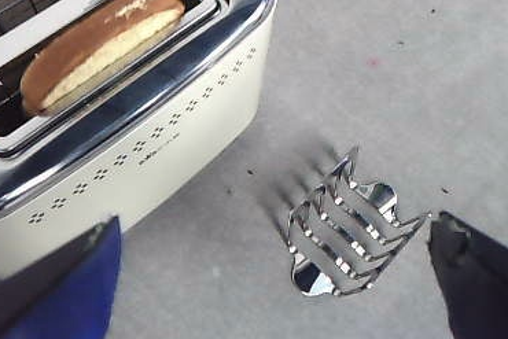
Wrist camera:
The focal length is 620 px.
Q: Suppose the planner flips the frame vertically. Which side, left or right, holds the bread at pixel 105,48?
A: Left
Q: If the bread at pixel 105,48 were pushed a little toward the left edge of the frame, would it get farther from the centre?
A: Yes
